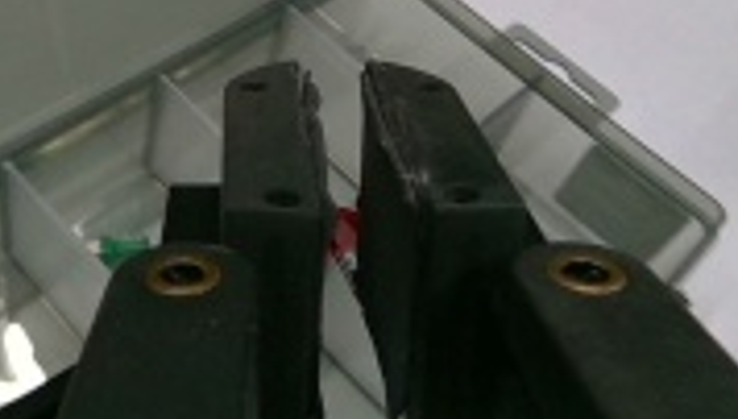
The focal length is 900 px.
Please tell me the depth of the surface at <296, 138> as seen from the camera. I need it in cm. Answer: In camera coordinates, the surface at <296, 138> has a depth of 9.2 cm.
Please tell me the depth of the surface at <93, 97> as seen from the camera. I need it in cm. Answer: In camera coordinates, the surface at <93, 97> has a depth of 22.2 cm.
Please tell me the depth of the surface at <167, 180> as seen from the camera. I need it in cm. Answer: In camera coordinates, the surface at <167, 180> has a depth of 25.7 cm.
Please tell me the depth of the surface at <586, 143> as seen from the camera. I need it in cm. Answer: In camera coordinates, the surface at <586, 143> has a depth of 27.7 cm.
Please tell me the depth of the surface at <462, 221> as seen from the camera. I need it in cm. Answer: In camera coordinates, the surface at <462, 221> has a depth of 8.1 cm.
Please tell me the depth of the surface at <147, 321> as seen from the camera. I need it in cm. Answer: In camera coordinates, the surface at <147, 321> has a depth of 6.7 cm.
